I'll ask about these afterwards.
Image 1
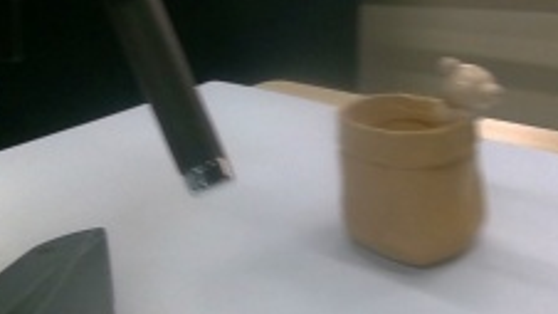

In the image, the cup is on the right.
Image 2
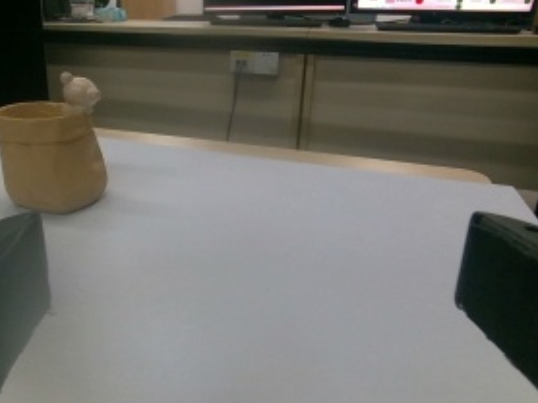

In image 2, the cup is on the left.
